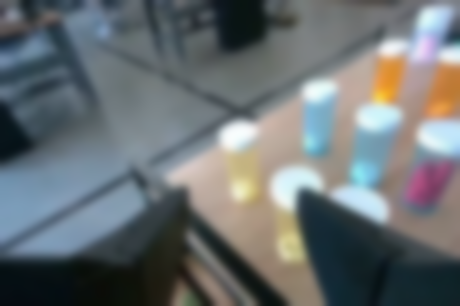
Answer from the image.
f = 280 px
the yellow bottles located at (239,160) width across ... 2.3 centimeters.
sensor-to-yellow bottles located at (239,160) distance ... 19.9 centimeters.
